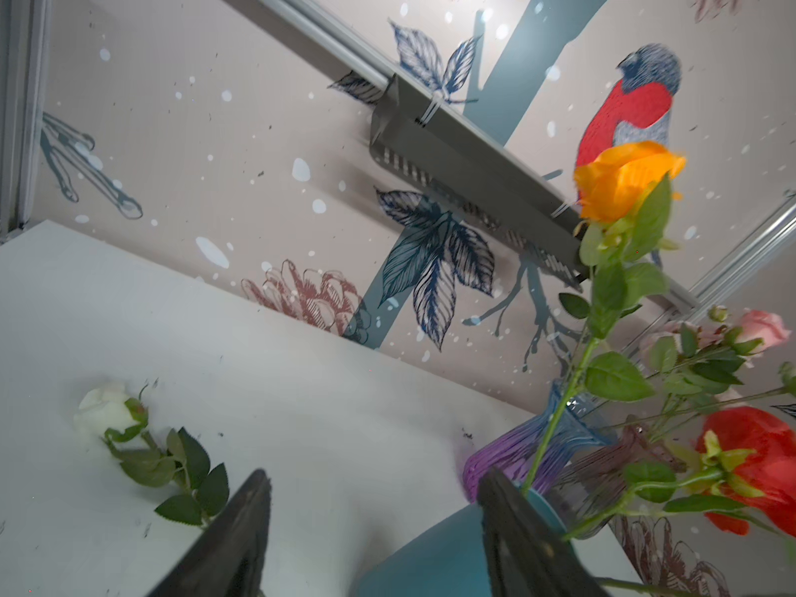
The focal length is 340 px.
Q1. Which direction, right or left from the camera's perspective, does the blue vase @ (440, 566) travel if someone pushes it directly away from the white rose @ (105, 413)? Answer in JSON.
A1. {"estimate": "right"}

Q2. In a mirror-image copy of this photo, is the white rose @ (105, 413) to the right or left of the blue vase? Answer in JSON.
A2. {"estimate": "right"}

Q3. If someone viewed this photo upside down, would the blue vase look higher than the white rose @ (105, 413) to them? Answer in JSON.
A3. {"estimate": "yes"}

